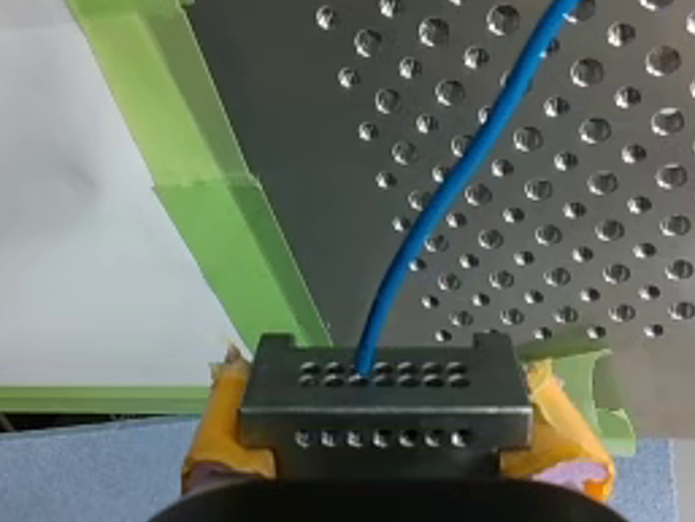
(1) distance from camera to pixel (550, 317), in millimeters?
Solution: 309 millimeters
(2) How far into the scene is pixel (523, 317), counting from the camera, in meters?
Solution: 0.314 meters
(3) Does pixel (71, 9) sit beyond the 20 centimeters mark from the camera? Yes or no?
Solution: yes
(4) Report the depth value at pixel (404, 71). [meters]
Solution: 0.251 meters
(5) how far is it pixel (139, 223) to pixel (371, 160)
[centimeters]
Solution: 11.0 centimeters
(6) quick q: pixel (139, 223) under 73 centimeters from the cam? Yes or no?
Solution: yes
